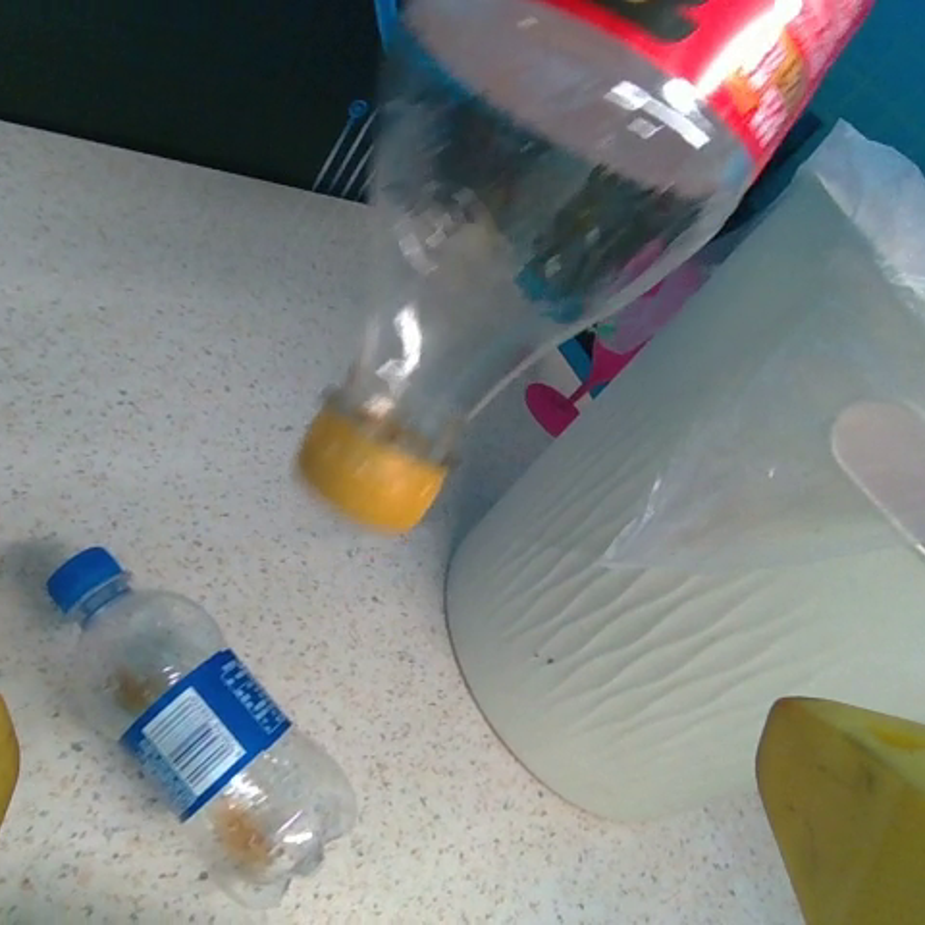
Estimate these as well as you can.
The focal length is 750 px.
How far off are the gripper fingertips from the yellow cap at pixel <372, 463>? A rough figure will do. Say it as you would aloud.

Six centimetres

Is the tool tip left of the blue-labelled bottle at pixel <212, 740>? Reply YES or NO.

NO

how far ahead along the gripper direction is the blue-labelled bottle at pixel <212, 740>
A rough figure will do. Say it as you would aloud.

Thirteen centimetres

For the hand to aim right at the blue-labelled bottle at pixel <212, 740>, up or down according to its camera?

Down

